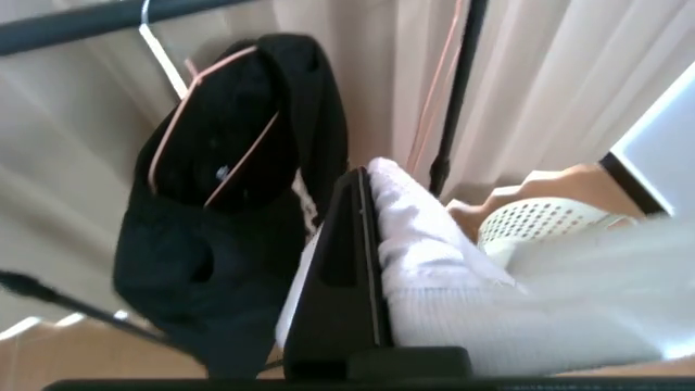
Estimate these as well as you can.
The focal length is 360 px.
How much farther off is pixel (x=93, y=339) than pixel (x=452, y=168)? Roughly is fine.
about 19 cm
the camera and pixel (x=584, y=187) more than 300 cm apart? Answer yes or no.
no
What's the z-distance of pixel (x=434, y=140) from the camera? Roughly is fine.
about 105 cm
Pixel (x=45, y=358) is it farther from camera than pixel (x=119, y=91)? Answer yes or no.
yes
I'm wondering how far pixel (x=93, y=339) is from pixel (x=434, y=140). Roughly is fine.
about 147 cm
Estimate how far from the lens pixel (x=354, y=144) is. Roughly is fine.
about 96 cm
